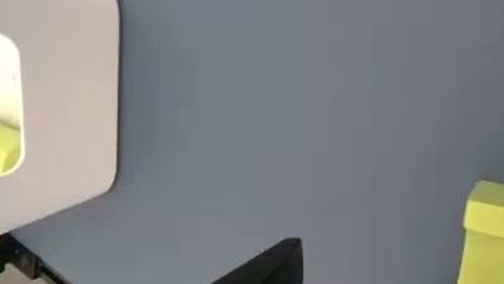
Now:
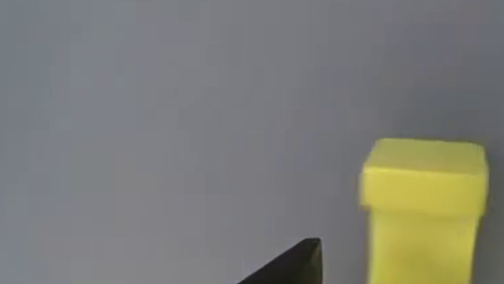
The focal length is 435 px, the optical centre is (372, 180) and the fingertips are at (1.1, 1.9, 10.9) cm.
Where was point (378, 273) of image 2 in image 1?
[464, 280]
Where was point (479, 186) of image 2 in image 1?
out of view
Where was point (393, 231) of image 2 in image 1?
[481, 249]
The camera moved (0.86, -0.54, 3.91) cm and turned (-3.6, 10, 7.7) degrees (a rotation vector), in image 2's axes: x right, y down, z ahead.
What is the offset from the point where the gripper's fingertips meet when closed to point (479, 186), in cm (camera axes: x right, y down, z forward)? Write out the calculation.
Same point in image 1: out of view, so can't triangulate
Depth ≈ 11.1 cm
Right of the camera = (x - centre x) * depth / focal length = (479 - 372) * 11.1 / 435 = 2.7 cm
Down from the camera = (y - centre y) * depth / focal length = (186 - 180) * 11.1 / 435 = 0.2 cm
Offset = (right, down, depth) - fingertips = (2.7, 0.2, 11.1) - (1.1, 1.9, 10.9) = (1.6, -1.7, 0.2) cm
Between the fingers? maybe
